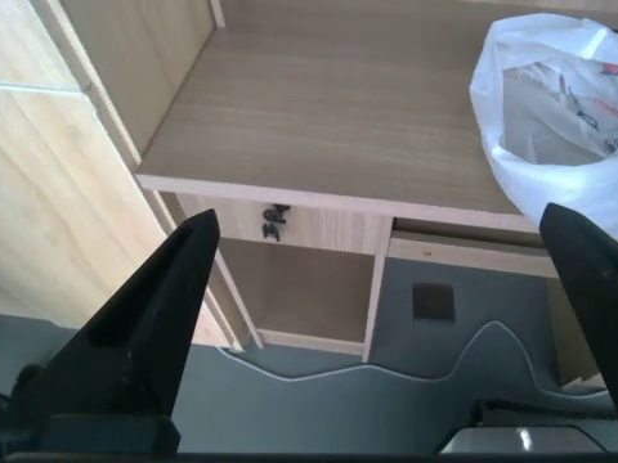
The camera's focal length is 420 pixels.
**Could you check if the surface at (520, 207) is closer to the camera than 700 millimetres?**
Yes

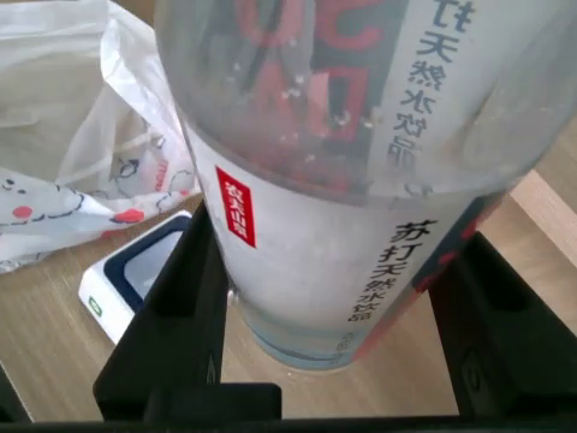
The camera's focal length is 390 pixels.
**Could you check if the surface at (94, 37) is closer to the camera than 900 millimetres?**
Yes

